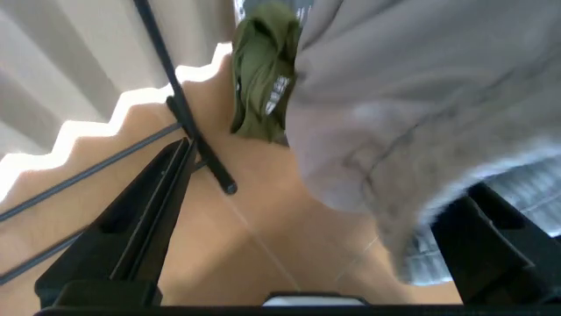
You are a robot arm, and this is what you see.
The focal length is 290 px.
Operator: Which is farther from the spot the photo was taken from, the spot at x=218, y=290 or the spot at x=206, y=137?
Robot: The spot at x=206, y=137.
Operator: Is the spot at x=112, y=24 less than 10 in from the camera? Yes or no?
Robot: No.
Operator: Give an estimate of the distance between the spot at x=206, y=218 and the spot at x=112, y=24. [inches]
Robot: 21.2 in.
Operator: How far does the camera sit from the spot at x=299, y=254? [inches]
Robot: 28.9 in.
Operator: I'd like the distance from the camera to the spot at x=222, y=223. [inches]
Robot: 30.3 in.
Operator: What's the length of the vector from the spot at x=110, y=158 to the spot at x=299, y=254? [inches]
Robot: 24.1 in.
